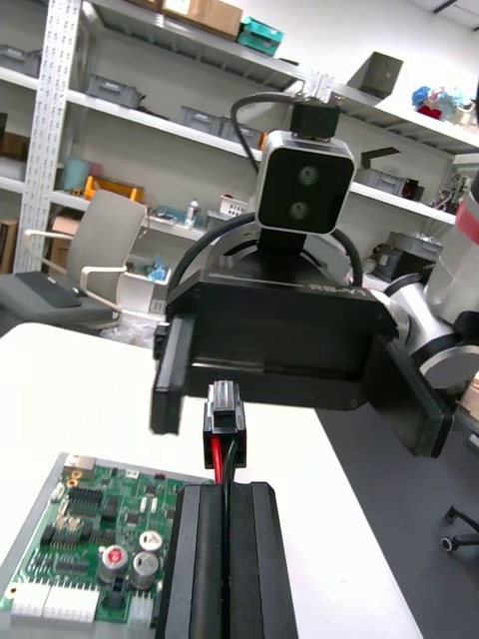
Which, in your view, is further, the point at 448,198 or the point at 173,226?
the point at 448,198

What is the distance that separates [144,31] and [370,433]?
286.8 cm

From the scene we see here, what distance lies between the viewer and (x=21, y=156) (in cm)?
244.5

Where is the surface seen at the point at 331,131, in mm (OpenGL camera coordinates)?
(47, 92, -191)

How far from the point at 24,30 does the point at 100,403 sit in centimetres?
270.3

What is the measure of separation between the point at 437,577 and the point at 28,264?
99.82 inches

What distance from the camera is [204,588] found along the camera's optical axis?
0.076 m

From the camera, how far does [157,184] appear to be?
2.827 m

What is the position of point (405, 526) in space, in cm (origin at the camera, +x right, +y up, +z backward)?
(75.0, -92.6, -171.7)

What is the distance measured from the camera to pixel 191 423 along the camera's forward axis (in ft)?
2.494

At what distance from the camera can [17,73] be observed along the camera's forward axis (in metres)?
2.230

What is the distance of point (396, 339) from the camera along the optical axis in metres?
0.207

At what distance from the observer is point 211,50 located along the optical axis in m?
2.315

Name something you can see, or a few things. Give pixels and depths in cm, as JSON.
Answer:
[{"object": "board", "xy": [86, 525], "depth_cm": 30.8}, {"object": "plug", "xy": [225, 418], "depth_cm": 12.4}]

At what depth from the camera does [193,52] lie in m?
2.471

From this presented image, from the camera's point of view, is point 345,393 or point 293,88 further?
point 293,88

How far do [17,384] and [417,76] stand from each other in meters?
3.058
